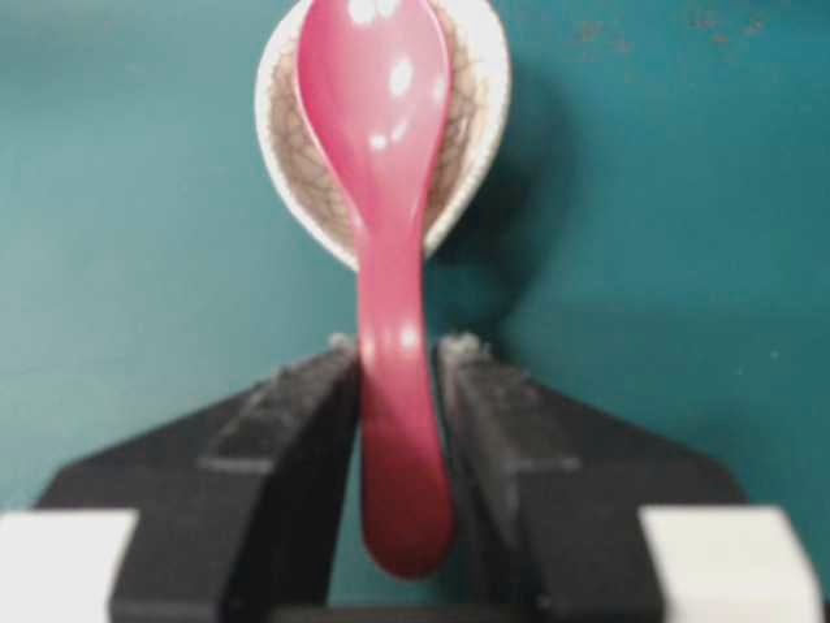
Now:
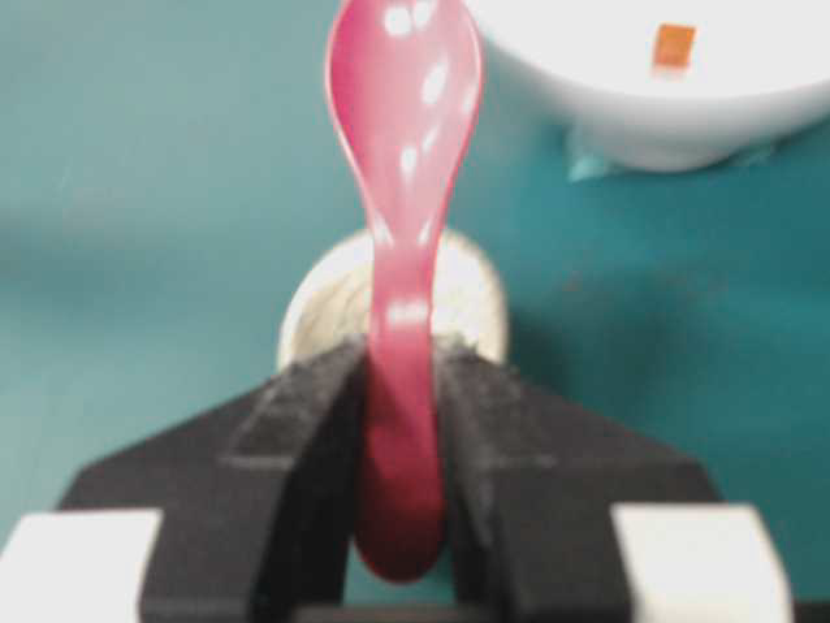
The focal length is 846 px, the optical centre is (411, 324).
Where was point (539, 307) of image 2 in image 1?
[556, 61]
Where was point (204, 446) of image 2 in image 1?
on the gripper
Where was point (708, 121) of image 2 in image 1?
out of view
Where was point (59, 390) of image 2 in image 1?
[33, 174]
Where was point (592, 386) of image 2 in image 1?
[615, 142]
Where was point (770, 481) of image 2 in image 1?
[814, 232]
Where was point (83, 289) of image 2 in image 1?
[54, 69]
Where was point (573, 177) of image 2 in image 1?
out of view
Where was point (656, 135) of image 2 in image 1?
out of view
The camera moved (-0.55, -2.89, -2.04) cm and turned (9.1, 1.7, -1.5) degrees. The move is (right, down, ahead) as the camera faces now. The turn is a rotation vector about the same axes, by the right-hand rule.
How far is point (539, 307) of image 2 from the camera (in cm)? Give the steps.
In image 1: (556, 61)
Lens distortion: small
With the camera's turn undone = (556, 61) rotated by (-9.1, -1.7, 1.5) degrees = (530, 207)
Parallax in y = 207 - 307 = -100 px
Pixels from centre = 207 - 324 = -117 px
Depth = (focal length × move down - pixels from centre × move ahead) / parallax = (846 × (-2.89) - (-117) × (-2.04)) / (-100) = (-2444.94 - 238.68) / (-100) = -2683.62 / (-100) = 26.8 cm
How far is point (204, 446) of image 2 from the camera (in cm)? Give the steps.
In image 1: it moves with the camera, so can't triangulate
Depth ≈ 9.2 cm
